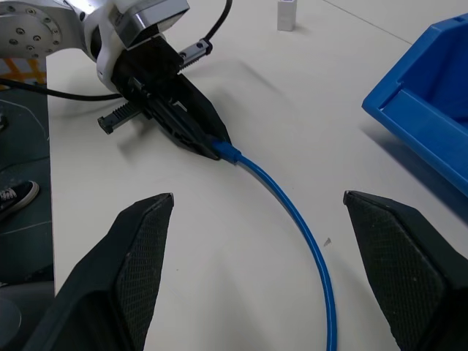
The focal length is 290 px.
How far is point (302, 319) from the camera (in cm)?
15.6
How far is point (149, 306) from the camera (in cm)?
7.5
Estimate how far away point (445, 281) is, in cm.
5.7
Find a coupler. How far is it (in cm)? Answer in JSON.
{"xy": [287, 15], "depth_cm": 33.6}
